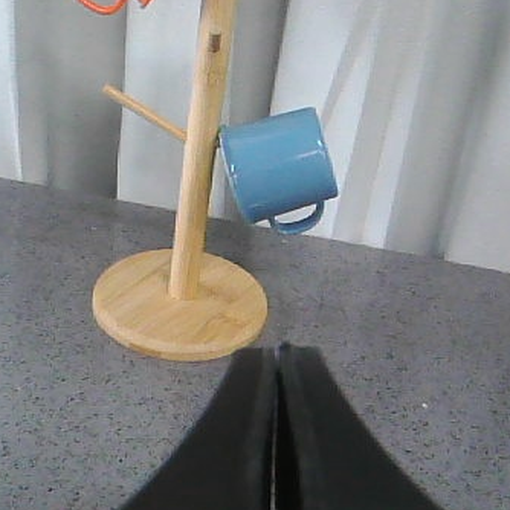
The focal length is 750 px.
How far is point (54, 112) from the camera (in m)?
0.703
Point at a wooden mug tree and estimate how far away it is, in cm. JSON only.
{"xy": [179, 303], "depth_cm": 55.6}
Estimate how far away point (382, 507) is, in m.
0.072
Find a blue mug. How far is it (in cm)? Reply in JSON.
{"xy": [277, 161], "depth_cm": 48.9}
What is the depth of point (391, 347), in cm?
56.7
